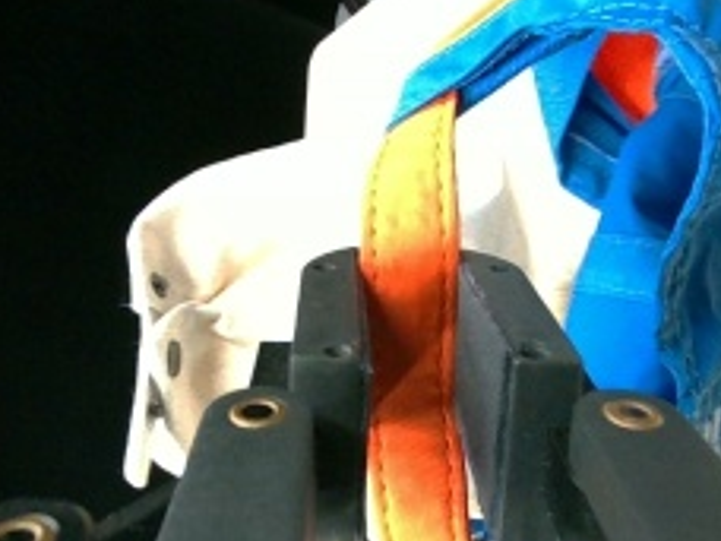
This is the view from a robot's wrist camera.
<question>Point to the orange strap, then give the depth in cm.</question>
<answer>(x=412, y=359), 11 cm</answer>
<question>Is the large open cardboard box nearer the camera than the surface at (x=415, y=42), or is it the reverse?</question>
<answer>large open cardboard box not visible</answer>
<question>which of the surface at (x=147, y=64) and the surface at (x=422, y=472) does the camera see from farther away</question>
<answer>the surface at (x=147, y=64)</answer>
